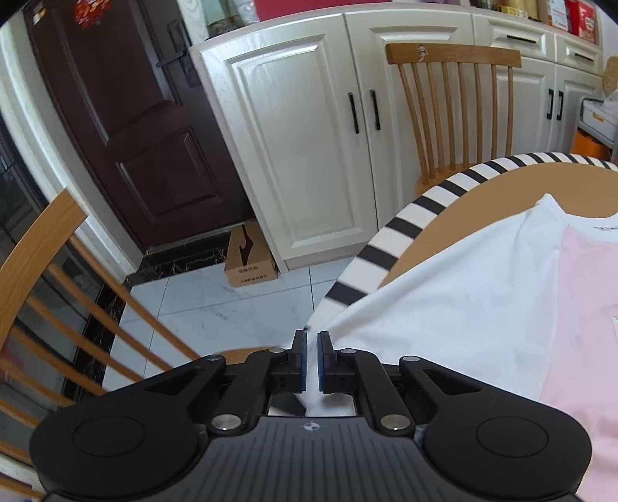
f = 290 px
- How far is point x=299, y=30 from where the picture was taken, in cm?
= 63.6
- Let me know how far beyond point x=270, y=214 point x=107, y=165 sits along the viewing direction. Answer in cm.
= 21.1
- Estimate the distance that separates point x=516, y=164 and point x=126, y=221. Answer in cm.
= 199.4
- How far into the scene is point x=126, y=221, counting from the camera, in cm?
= 159.7
